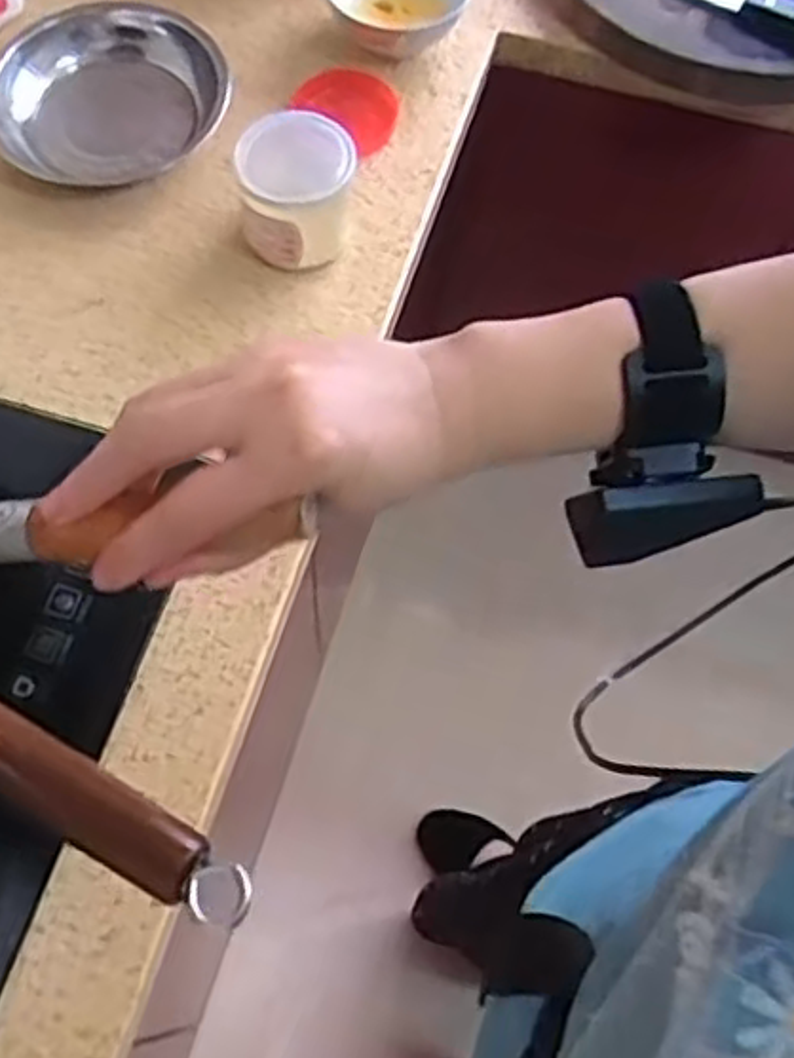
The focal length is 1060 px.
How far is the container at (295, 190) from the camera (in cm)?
80.9
